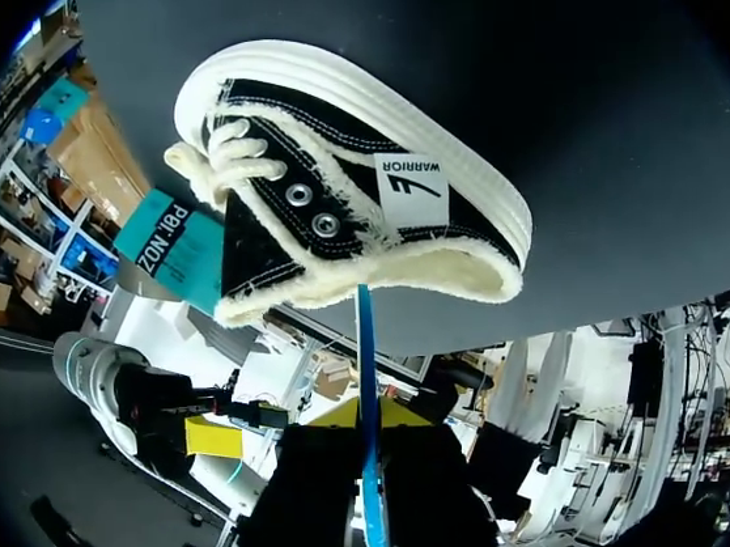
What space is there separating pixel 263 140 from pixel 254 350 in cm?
315.8

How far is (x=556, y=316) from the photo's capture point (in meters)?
0.23

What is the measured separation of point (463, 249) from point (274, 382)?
320.6cm

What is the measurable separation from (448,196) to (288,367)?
3.16 m

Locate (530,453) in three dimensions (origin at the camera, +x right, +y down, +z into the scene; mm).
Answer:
(1020, 1076, 1181)

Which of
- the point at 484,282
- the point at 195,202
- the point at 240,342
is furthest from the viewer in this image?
the point at 240,342

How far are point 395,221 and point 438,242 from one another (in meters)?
0.02

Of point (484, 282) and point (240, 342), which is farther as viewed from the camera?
point (240, 342)

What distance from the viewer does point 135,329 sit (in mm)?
2576

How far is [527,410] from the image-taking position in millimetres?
1261

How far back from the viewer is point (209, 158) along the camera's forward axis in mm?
119

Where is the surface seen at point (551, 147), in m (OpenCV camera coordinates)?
(0.096, -0.068, 0.108)

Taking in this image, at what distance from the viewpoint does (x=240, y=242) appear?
0.12m

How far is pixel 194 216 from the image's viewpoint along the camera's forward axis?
42.2cm

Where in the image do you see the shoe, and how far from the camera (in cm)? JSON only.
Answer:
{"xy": [359, 181], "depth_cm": 11.8}

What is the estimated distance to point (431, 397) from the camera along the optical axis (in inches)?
82.62

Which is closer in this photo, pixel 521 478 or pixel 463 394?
pixel 521 478

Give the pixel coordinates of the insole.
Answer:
[364, 390]

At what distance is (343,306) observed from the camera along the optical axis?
526mm
